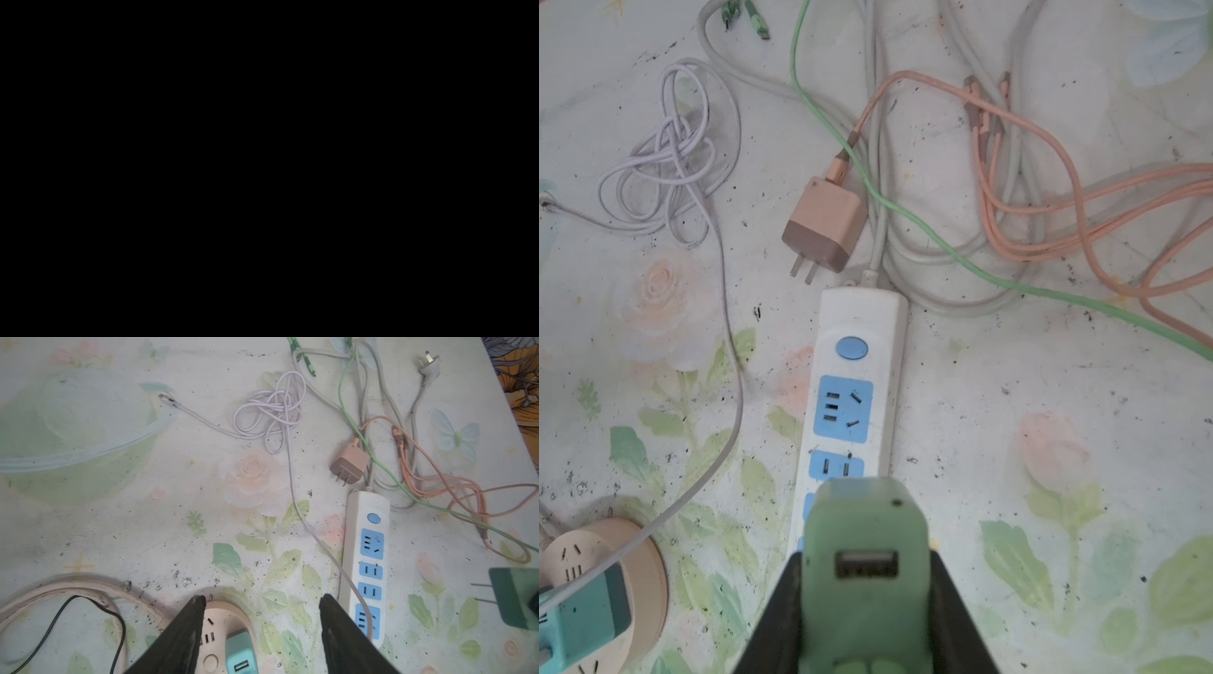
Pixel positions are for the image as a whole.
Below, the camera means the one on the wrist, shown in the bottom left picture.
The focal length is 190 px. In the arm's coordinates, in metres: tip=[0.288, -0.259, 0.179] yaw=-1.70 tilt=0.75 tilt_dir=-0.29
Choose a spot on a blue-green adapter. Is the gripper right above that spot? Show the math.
Blue-green adapter: at (241, 652)
Where the gripper would land: (242, 575)
Error right in the picture ≈ -0.003 m
Error up in the picture ≈ -0.054 m
Picture right, in the arm's axes = (cos(yaw), sin(yaw)) = (cos(-1.70), sin(-1.70)) = (-0.129, -0.992)
Picture up, in the arm's axes = (-sin(yaw), cos(yaw)) = (0.992, -0.129)
Move = error right · picture right + error up · picture up = -0.003 · (-0.129, -0.992) + (-0.054) · (0.992, -0.129) = (-0.053, 0.010) m
Goal = tip + move = (0.288, -0.259) + (-0.053, 0.010) = (0.235, -0.249) m
Distance to move = √((-0.053)² + 0.010²) = 0.054 m
Lined up (within 0.02 m)? 0.054 ≥ 0.02, so no
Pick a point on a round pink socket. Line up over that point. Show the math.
Round pink socket: at (222, 617)
Where the gripper would land: (242, 575)
Error right in the picture ≈ -0.022 m
Error up in the picture ≈ -0.038 m
Picture right, in the arm's axes = (cos(yaw), sin(yaw)) = (cos(-1.70), sin(-1.70)) = (-0.129, -0.992)
Picture up, in the arm's axes = (-sin(yaw), cos(yaw)) = (0.992, -0.129)
Move = error right · picture right + error up · picture up = -0.022 · (-0.129, -0.992) + (-0.038) · (0.992, -0.129) = (-0.035, 0.027) m
Goal = tip + move = (0.288, -0.259) + (-0.035, 0.027) = (0.253, -0.232) m
Distance to move = √((-0.035)² + 0.027²) = 0.044 m
Lined up before moving (within 0.02 m)? 0.044 ≥ 0.02, so no
